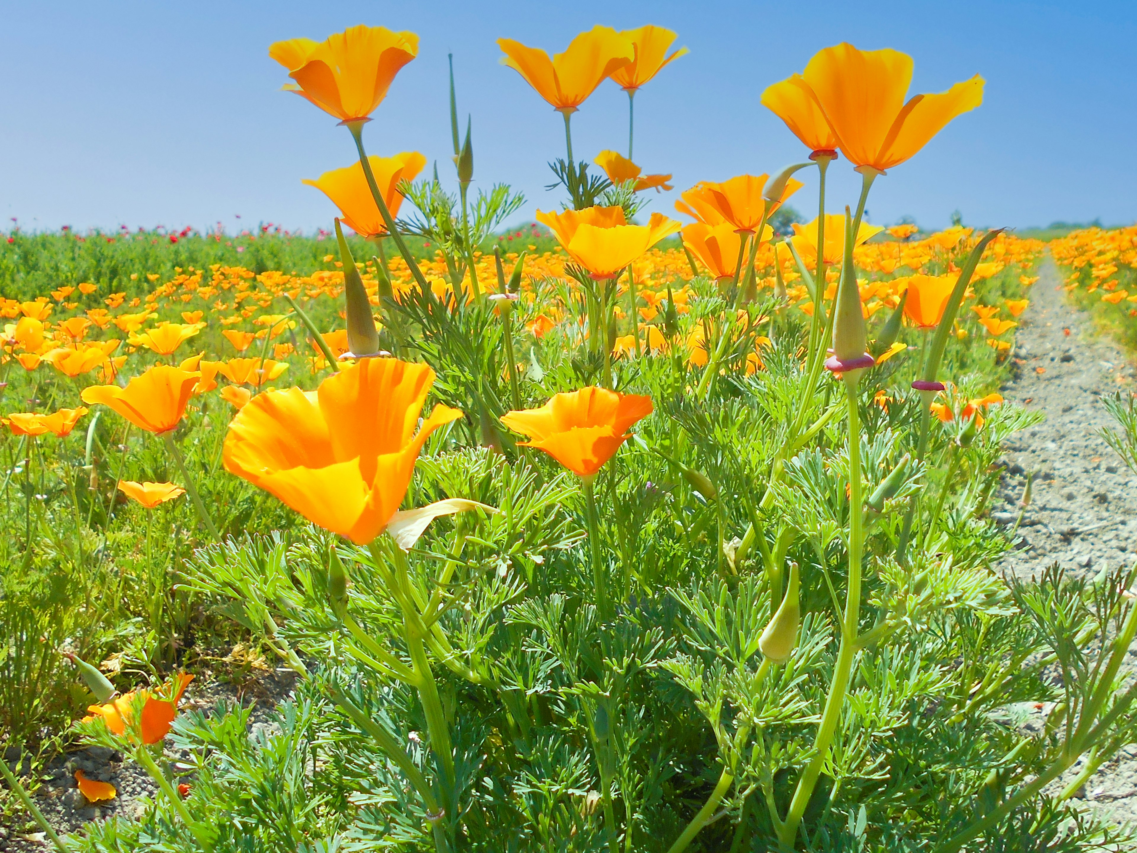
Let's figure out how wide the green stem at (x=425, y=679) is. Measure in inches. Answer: 0.2 inches
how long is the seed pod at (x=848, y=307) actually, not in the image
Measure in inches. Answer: 1.5 inches
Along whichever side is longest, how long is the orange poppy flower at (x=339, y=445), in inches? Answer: 2.3 inches
